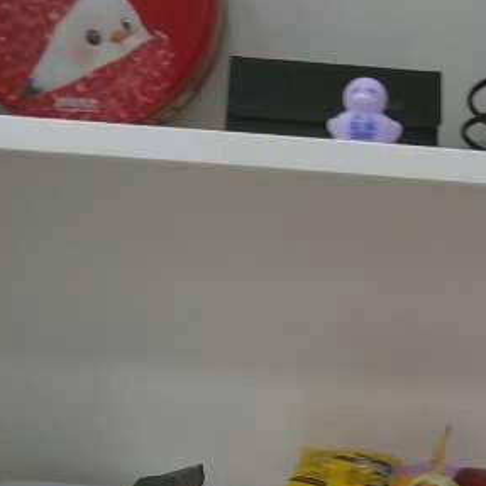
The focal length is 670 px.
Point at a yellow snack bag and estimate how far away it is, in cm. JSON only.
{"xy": [339, 481], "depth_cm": 56.5}
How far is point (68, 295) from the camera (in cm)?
62.7
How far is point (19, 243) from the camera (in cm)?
61.6
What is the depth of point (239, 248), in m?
0.618
